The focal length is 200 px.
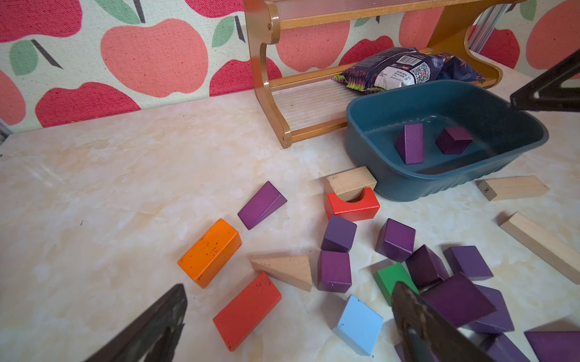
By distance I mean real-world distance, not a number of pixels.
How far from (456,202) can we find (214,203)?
0.33 m

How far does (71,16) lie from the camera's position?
0.33m

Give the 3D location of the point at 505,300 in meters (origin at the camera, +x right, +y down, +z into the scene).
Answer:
(0.224, 0.119, 0.207)

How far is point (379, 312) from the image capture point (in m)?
0.20

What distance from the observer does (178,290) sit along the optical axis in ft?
0.29

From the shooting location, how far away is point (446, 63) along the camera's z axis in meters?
0.35

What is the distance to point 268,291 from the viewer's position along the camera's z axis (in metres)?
0.20

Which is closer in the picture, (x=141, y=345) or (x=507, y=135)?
(x=141, y=345)

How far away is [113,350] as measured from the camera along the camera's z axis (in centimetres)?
6.1

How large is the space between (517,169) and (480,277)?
0.707ft

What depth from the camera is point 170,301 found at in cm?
8.4

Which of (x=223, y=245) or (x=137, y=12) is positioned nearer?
(x=223, y=245)

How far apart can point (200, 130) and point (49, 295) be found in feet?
0.89

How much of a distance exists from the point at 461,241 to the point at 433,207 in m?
0.05

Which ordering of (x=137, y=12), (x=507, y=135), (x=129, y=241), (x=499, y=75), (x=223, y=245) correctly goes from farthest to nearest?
(x=499, y=75) → (x=137, y=12) → (x=507, y=135) → (x=129, y=241) → (x=223, y=245)

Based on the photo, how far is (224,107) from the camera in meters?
0.42

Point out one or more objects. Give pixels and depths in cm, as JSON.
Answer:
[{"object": "counter", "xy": [110, 187], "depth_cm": 29.8}, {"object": "green block", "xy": [390, 277], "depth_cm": 20.7}, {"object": "red block", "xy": [248, 310], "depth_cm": 19.0}, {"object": "orange block", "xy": [209, 252], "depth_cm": 20.9}, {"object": "plain wood block", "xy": [350, 181], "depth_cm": 26.5}, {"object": "snack bag", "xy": [391, 70], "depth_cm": 36.2}]

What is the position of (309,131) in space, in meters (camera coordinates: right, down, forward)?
(0.038, -0.070, 0.338)
